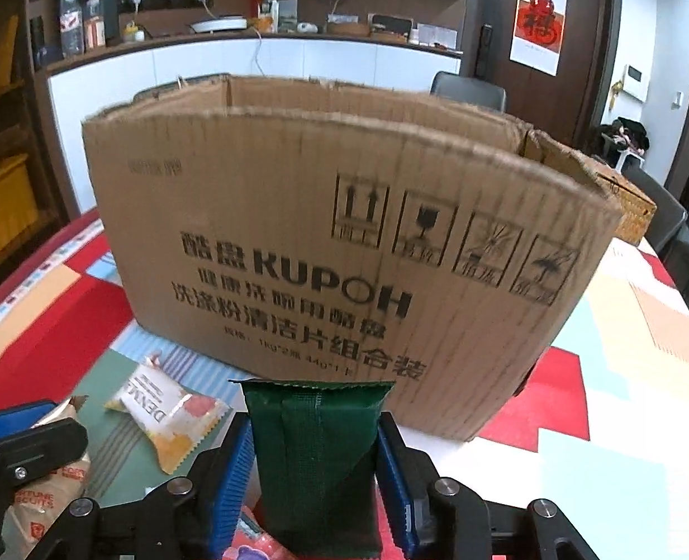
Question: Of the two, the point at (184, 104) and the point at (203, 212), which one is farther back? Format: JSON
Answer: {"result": "point at (184, 104)"}

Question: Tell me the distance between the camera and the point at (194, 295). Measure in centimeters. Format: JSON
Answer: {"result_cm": 16.5}

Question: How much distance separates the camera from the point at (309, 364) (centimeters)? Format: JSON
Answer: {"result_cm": 16.8}

